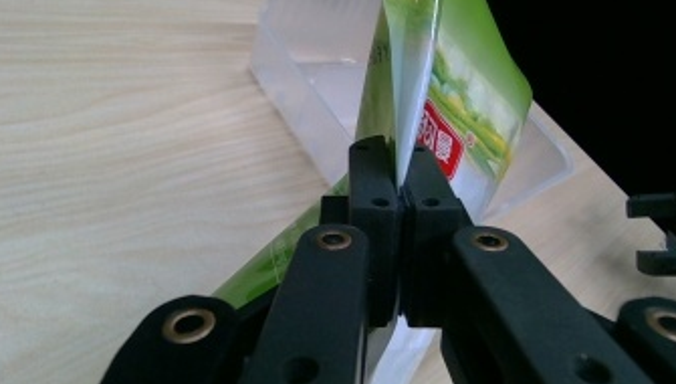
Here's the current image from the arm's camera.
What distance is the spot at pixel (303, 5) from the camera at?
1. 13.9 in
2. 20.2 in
1. 13.9 in
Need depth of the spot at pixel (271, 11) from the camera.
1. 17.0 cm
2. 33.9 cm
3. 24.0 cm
2. 33.9 cm
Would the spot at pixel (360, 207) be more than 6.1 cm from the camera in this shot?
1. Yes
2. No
1. Yes
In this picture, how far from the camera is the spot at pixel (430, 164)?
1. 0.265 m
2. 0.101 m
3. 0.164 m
2. 0.101 m
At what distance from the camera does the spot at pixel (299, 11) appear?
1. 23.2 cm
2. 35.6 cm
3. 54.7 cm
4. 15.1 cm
2. 35.6 cm
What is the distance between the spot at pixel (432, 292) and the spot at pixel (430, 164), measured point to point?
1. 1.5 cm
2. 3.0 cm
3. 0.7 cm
2. 3.0 cm
